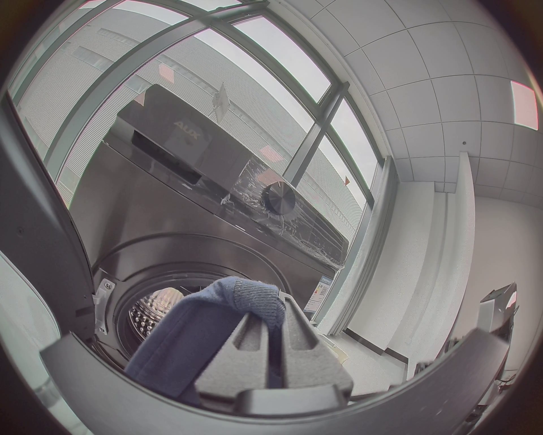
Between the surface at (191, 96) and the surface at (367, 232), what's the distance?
Roughly 234.7 centimeters.

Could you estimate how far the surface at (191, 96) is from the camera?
The surface at (191, 96) sits about 73.7 centimeters away.

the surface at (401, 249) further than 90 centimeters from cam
yep

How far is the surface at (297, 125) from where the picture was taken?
The depth is 123.3 centimeters.

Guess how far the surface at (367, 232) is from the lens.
About 176.4 centimeters.

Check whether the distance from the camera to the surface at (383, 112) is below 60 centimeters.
nope

